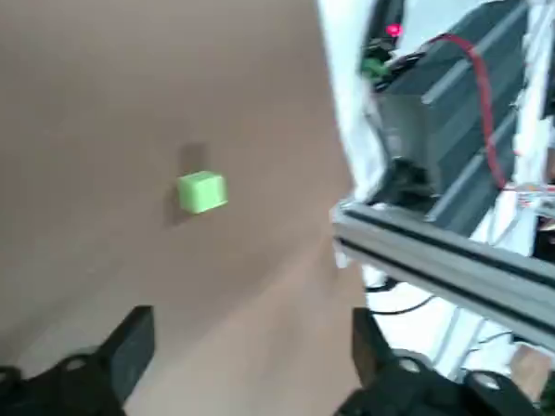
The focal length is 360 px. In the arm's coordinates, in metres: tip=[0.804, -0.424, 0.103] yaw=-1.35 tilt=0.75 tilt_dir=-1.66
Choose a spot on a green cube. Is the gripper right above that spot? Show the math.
Green cube: at (200, 194)
Going straight down, the gripper lands at: (152, 235)
Gap right in the picture ≈ 0.024 m
Gap up in the picture ≈ 0.029 m
Picture right, in the arm's axes = (cos(yaw), sin(yaw)) = (cos(-1.35), sin(-1.35)) = (0.219, -0.976)
Picture up, in the arm's axes = (-sin(yaw), cos(yaw)) = (0.976, 0.219)
Move = gap right · picture right + gap up · picture up = 0.024 · (0.219, -0.976) + 0.029 · (0.976, 0.219) = (0.034, -0.017) m
New position = tip + move = (0.804, -0.424) + (0.034, -0.017) = (0.838, -0.441) m
Length of the move = √(0.034² + (-0.017)²) = 0.038 m
Lined up (within 0.02 m)? 0.038 ≥ 0.02, so no
